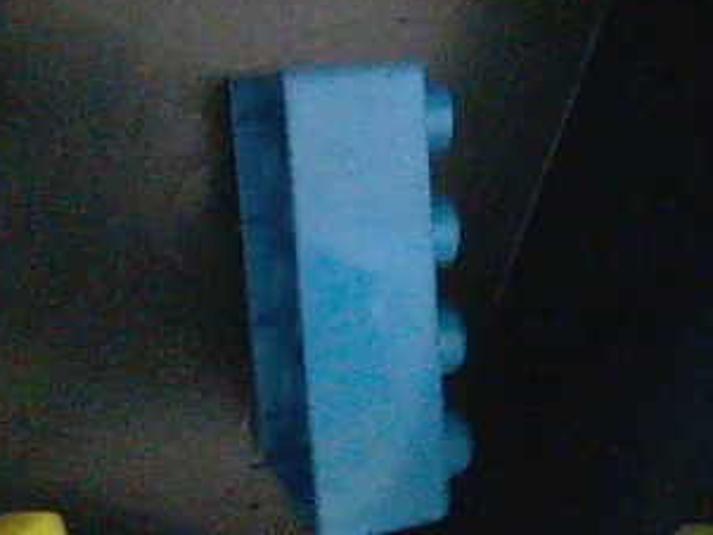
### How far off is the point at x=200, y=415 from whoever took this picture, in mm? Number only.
154

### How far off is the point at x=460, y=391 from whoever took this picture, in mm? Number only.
168

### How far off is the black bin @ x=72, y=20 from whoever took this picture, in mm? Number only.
137

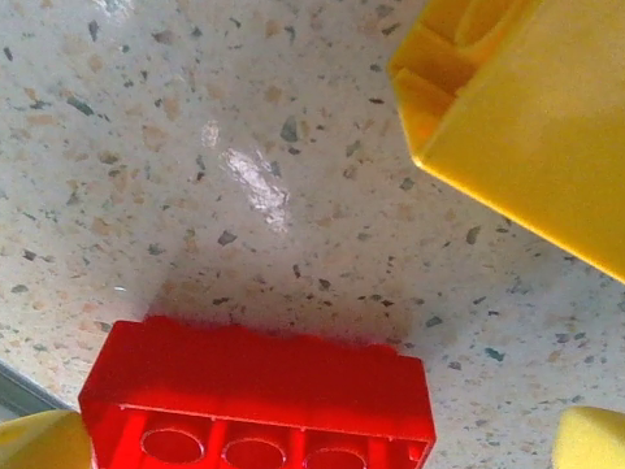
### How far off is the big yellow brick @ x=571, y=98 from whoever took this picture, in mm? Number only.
47

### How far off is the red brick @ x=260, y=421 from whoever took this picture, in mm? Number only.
87

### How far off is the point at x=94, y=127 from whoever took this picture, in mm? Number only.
84

